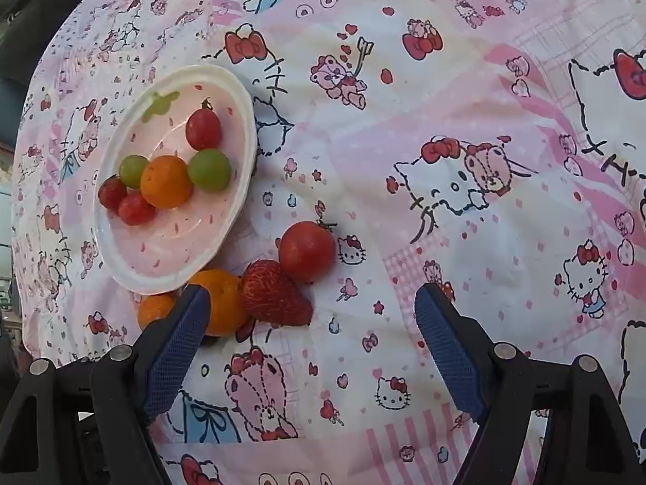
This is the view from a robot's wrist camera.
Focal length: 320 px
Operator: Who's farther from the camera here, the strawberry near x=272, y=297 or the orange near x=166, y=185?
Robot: The orange is the more distant one.
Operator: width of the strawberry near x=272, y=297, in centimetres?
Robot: I'd put it at 4.2 centimetres.
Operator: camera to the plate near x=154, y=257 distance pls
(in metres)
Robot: Roughly 0.241 metres.
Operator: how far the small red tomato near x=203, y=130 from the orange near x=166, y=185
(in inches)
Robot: Somewhere around 2.0 inches.
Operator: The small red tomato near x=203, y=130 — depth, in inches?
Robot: Looks like 9.0 inches.
